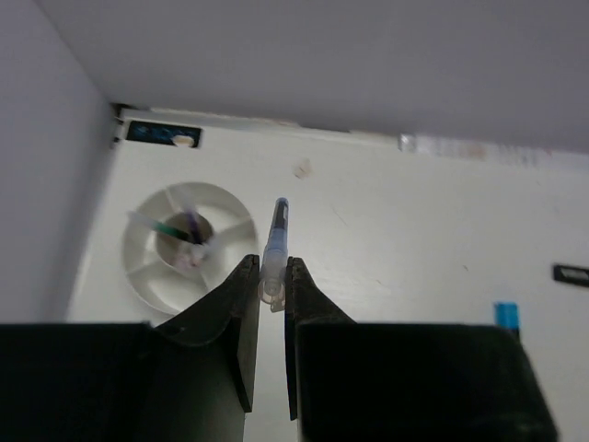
Is pixel (449, 120) more than 68 cm from where the picture was taken?
Options: No | Yes
No
Report the depth value at pixel (351, 273).
Options: 10.1 cm | 22.2 cm | 4.6 cm | 48.7 cm
48.7 cm
Report the point-to-point distance between pixel (539, 242) and pixel (489, 17).
Options: 32.5 cm | 48.0 cm
32.5 cm
90 cm: is pixel (52, 276) farther than that from the camera?
Options: No | Yes
No
